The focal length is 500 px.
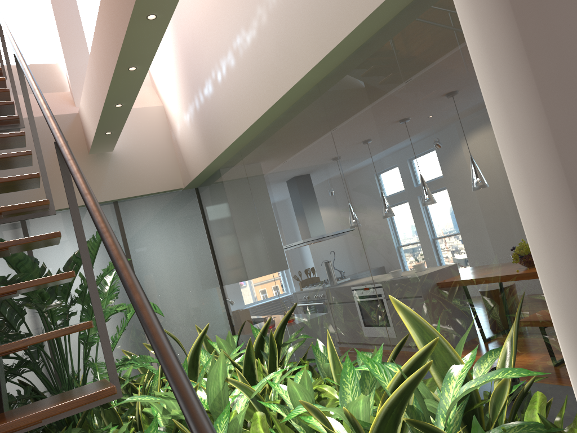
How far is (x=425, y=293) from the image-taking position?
7.68 ft

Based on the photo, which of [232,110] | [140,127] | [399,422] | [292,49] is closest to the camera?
[399,422]

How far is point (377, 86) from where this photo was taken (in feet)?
7.71

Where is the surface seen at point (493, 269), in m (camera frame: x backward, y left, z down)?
(-1.98, -0.81, 0.21)

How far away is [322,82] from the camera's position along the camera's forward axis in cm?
273

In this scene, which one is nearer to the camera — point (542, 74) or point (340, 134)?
point (542, 74)

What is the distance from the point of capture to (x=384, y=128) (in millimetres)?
2364

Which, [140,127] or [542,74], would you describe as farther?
[140,127]

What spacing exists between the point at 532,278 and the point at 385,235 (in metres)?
0.80

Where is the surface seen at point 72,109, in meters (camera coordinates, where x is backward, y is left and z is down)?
(-4.43, 1.91, -0.95)

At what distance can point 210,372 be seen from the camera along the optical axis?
2216mm

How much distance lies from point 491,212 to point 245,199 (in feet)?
7.42

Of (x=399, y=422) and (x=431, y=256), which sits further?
(x=431, y=256)

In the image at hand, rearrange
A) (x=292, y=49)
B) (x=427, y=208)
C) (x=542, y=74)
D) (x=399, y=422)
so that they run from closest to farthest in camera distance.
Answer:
(x=542, y=74), (x=399, y=422), (x=427, y=208), (x=292, y=49)

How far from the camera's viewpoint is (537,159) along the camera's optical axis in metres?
0.68

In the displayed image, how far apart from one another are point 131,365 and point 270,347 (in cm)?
114

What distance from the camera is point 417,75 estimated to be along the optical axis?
212cm

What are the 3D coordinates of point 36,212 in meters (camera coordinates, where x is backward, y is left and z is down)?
(-2.04, 1.03, -0.01)

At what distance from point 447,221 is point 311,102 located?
1.12 m

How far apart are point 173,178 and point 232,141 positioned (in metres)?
1.34

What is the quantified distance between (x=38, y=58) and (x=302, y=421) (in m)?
5.35

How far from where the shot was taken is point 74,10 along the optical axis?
182 inches

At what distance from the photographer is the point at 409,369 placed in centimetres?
151
